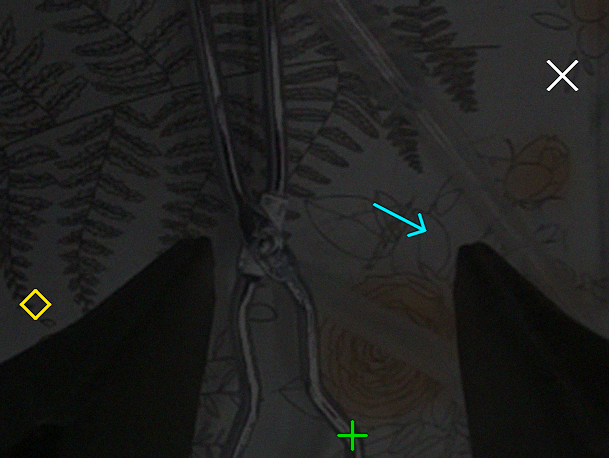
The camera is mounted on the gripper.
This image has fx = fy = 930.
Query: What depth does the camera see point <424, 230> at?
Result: 22.4 centimetres.
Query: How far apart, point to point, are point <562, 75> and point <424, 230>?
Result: 5.1 centimetres.
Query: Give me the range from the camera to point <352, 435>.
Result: 23.2 centimetres.
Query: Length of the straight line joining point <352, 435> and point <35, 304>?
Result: 8.2 centimetres.
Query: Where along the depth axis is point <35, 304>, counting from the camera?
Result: 20.1 centimetres.
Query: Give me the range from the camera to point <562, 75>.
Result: 22.4 centimetres.
